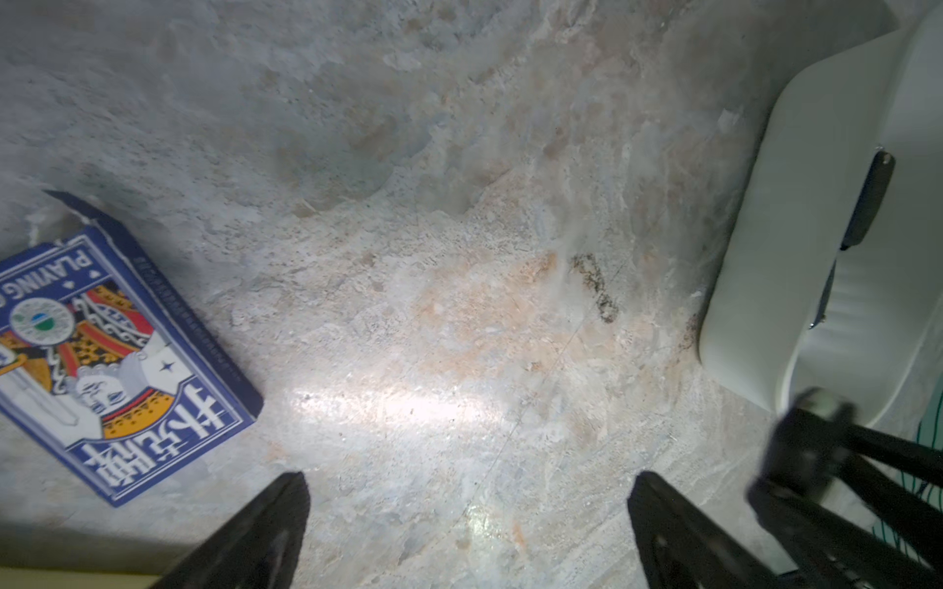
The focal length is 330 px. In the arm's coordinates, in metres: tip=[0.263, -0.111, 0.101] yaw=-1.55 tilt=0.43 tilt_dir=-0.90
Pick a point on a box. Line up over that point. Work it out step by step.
Box: at (123, 385)
Where the gripper would land: (408, 361)
Gap right in the image ≈ -0.110 m
Gap up in the image ≈ 0.013 m (measured parallel to the ground, though from here the point appears below the landing spot)
Image right, in the arm's axes = (cos(yaw), sin(yaw)) = (cos(-1.55), sin(-1.55)) = (0.021, -1.000)
Image up, in the arm's axes = (-sin(yaw), cos(yaw)) = (1.000, 0.021)
Move = gap right × image right + gap up × image up = -0.110 × (0.021, -1.000) + 0.013 × (1.000, 0.021) = (0.011, 0.110) m
Goal = tip + move = (0.263, -0.111) + (0.011, 0.110) = (0.274, -0.001) m
Distance to move = √(0.011² + 0.110²) = 0.111 m
Already lined up (within 0.02 m)? 0.111 ≥ 0.02, so no
